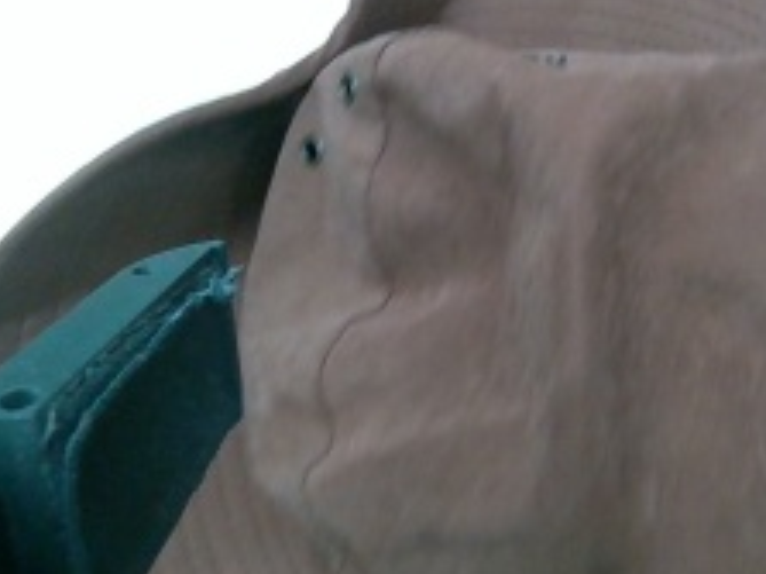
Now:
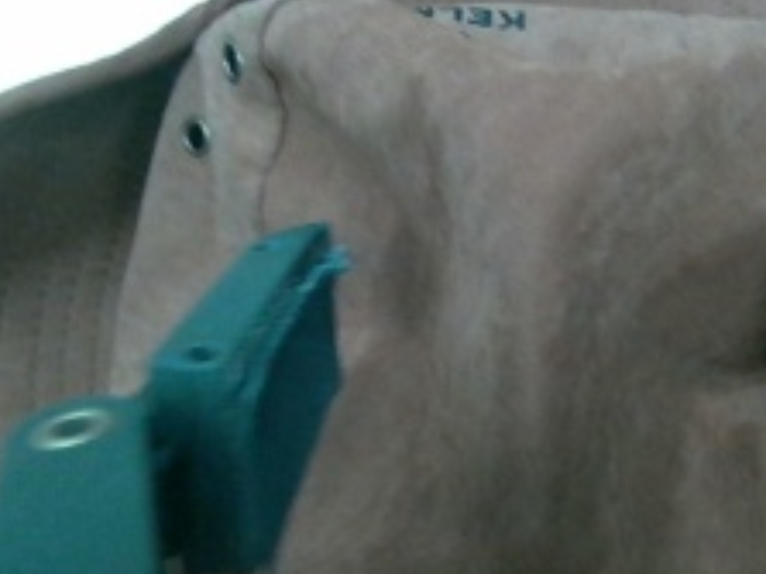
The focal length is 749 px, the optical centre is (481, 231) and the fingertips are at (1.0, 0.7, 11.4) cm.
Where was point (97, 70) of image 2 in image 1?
[231, 104]
